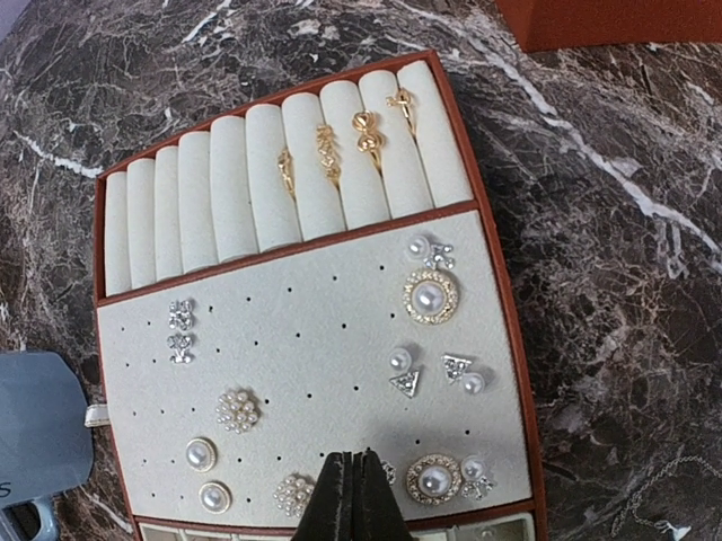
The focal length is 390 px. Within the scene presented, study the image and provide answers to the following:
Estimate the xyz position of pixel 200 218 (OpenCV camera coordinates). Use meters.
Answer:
(-0.053, -0.019, 0.129)

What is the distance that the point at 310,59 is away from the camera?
0.16m

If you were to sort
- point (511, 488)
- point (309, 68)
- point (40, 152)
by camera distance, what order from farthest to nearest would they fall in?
1. point (40, 152)
2. point (309, 68)
3. point (511, 488)

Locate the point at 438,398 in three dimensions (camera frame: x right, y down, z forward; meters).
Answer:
(0.024, 0.035, 0.102)

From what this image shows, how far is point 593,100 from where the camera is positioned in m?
0.12

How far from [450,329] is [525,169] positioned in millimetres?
69

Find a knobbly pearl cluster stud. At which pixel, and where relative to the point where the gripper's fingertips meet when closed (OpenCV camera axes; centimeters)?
[295,493], offset (-1.7, 1.5, 0.9)

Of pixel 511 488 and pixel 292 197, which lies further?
pixel 292 197

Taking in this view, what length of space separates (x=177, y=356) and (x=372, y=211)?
81 mm

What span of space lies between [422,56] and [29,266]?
0.25m

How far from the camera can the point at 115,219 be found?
142 millimetres

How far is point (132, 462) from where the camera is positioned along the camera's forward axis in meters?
0.12

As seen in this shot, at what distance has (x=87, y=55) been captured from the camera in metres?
0.21

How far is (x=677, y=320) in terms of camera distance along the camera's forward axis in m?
0.11

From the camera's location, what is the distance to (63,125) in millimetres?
202

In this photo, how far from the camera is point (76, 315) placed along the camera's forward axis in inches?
6.66

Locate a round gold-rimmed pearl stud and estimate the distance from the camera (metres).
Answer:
(431,478), 0.096 metres

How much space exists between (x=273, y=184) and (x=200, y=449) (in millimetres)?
92

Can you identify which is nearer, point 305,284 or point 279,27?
point 305,284

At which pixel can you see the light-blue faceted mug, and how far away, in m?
(41, 434), 0.127 m

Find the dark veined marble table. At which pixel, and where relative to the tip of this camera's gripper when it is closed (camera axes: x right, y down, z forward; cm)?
[631, 227], offset (10.2, -6.8, 2.2)
